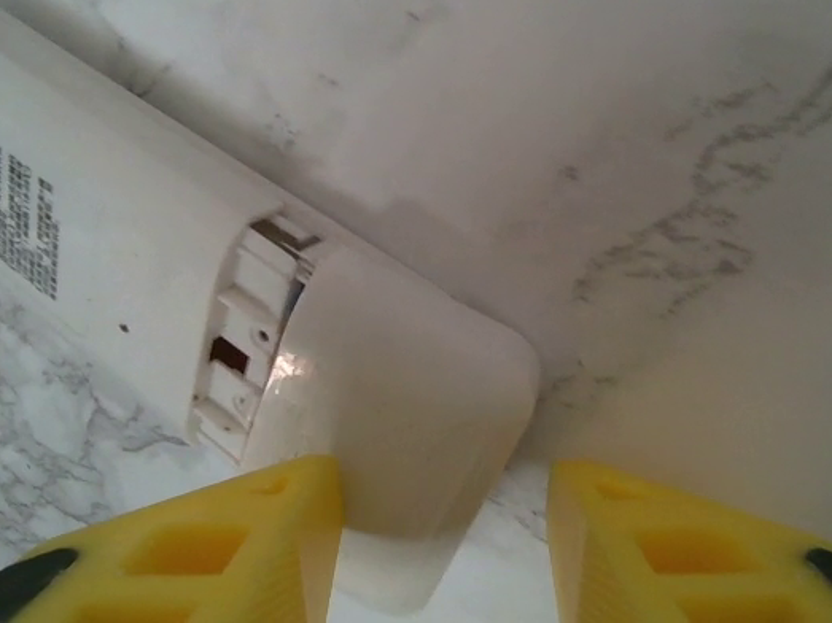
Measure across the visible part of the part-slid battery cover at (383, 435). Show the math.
Physical size ≈ 3.6 cm
Edges: (271, 372), (487, 494)
Size in pixels = sqrt((487 - 271)^2 + (494 - 372)^2) = 248 px
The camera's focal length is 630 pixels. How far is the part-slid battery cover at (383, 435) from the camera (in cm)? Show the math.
Distance = focal length * physical size / size in pixels = 630 * 3.6 / 248 = 9.1 cm
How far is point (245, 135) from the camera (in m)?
0.108
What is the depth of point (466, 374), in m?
0.085
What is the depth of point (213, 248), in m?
0.094
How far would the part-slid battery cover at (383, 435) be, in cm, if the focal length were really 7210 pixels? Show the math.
Distance = focal length * physical size / size in pixels = 7210 * 3.6 / 248 = 104.7 cm
